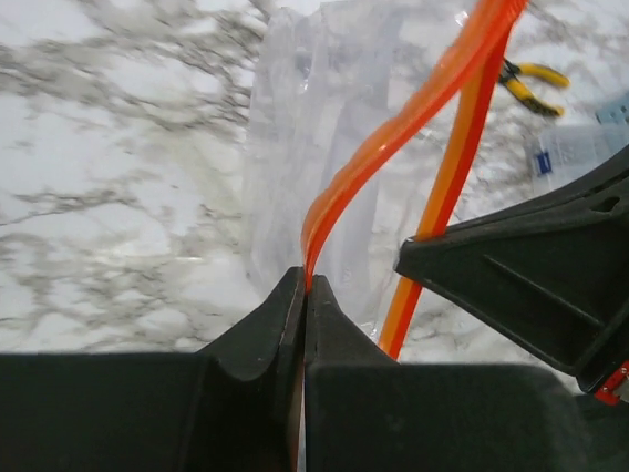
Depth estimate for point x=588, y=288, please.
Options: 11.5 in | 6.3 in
6.3 in
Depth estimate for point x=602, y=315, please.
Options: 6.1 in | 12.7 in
6.1 in
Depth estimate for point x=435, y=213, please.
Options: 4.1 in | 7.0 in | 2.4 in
7.0 in
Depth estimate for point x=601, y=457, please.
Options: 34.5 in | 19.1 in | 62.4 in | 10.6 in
19.1 in
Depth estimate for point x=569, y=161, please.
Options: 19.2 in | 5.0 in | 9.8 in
19.2 in
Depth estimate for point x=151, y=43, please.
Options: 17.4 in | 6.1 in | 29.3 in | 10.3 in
17.4 in
